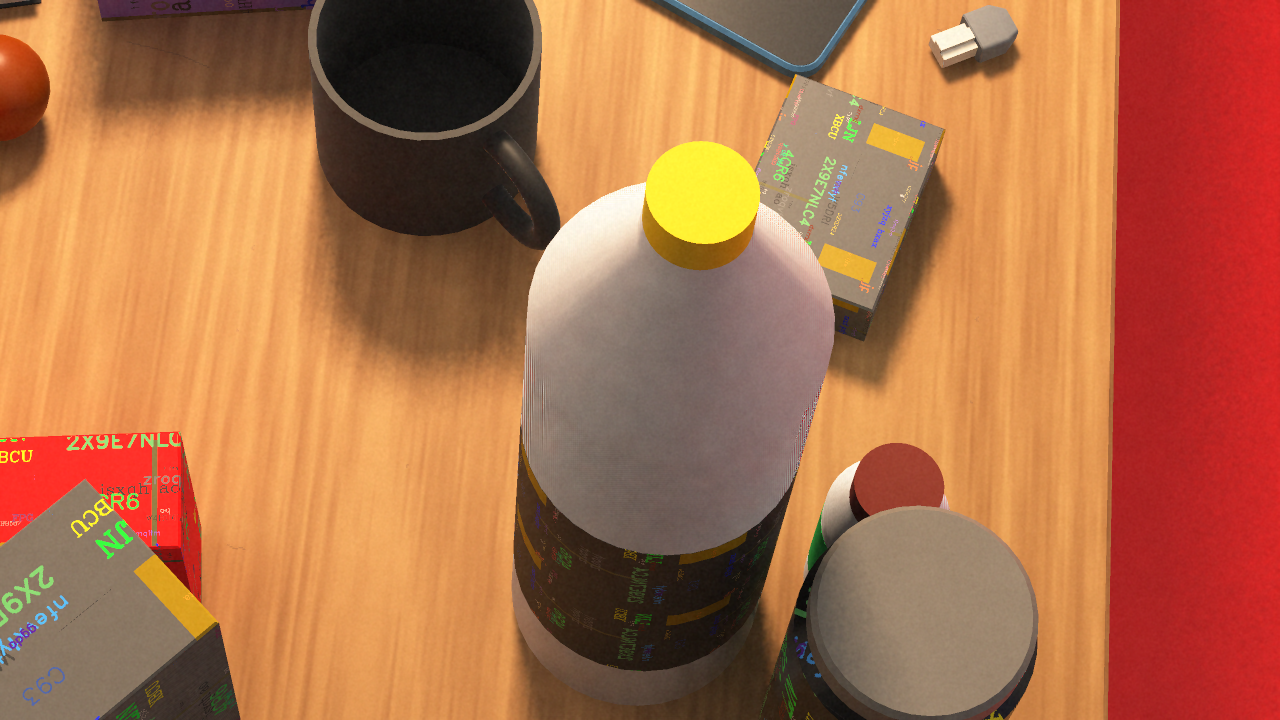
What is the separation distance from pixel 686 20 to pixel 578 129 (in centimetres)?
6.4

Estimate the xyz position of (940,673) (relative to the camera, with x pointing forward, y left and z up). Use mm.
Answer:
(891, -91, -95)

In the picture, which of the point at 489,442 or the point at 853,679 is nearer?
the point at 853,679

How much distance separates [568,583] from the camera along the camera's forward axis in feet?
3.10

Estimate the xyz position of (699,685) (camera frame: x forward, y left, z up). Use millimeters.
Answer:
(1035, -21, -114)

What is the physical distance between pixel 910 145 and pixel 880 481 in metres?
0.18

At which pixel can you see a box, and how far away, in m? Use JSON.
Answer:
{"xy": [847, 188], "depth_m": 1.093}

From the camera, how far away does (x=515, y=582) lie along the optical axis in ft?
3.35

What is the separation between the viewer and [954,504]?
107.4 centimetres

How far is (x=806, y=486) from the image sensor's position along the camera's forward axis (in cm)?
107.4

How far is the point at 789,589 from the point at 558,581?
0.13m

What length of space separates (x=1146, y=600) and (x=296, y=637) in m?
0.80

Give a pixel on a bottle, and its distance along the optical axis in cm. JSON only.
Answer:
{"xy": [662, 426], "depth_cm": 81.7}

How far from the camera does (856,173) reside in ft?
3.59

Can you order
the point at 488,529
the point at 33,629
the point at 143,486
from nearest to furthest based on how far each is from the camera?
the point at 33,629 < the point at 143,486 < the point at 488,529

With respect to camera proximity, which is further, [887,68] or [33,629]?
[887,68]

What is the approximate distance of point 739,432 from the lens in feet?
2.70

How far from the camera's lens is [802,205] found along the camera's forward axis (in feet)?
3.57

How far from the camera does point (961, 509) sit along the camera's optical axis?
3.522ft
